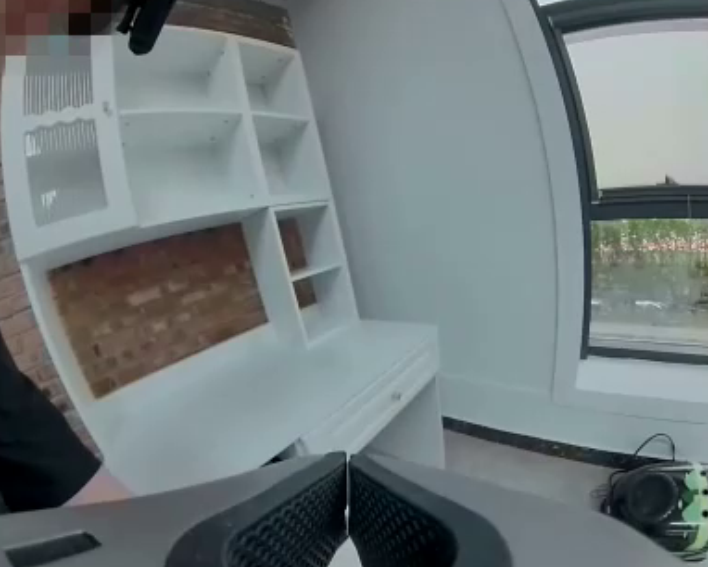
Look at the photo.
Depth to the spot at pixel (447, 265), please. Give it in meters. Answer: 1.144 meters
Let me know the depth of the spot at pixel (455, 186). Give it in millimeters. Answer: 1033 millimeters
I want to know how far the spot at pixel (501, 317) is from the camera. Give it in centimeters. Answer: 104.5 centimeters
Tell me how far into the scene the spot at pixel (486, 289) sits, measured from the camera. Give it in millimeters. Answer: 1058 millimeters
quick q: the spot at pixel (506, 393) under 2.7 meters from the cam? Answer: Yes
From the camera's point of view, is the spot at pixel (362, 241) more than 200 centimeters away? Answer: No
